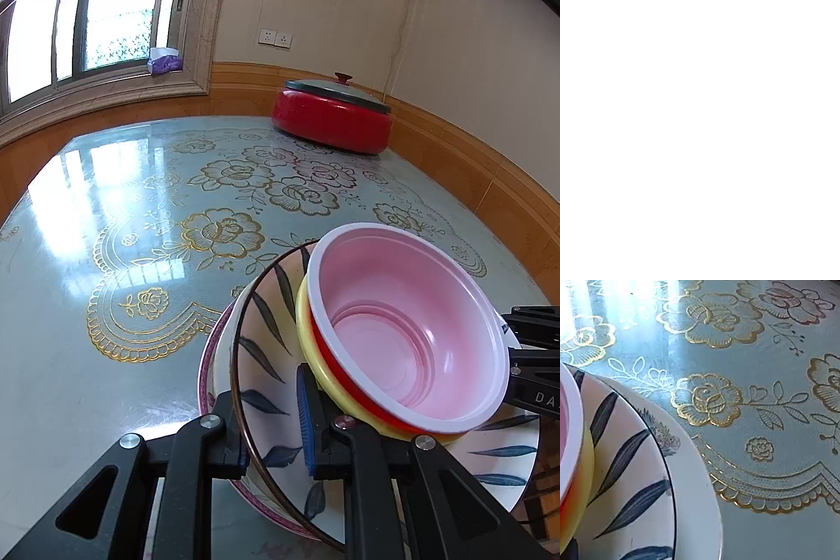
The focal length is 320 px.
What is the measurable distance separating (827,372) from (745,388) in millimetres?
95

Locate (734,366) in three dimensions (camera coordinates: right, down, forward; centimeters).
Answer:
(3.1, -4.6, 27.6)

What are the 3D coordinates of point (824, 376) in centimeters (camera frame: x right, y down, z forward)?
(11.9, -4.2, 28.4)

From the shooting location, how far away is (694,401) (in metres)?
0.242

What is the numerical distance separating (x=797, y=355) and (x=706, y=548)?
23.5 centimetres

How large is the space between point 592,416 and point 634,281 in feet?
1.034

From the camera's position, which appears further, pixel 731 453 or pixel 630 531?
pixel 731 453

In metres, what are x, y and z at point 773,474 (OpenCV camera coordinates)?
(0.050, 0.034, 0.208)

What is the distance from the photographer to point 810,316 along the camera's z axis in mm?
362

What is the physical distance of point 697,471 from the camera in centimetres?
13.8

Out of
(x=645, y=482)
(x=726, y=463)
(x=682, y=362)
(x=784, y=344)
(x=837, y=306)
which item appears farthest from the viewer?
(x=837, y=306)

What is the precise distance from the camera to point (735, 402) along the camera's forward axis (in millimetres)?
247

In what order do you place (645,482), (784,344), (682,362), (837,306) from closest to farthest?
(645,482) → (682,362) → (784,344) → (837,306)

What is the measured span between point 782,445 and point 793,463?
0.016m

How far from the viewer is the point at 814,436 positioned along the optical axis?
234 millimetres

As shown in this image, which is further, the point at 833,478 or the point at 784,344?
the point at 784,344

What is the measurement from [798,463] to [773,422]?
38mm

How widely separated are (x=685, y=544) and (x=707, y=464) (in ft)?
0.298

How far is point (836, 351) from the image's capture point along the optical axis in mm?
317

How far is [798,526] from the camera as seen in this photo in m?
0.185

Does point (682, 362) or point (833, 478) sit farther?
point (682, 362)

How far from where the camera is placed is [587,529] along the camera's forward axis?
0.098 metres

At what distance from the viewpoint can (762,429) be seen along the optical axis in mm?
232
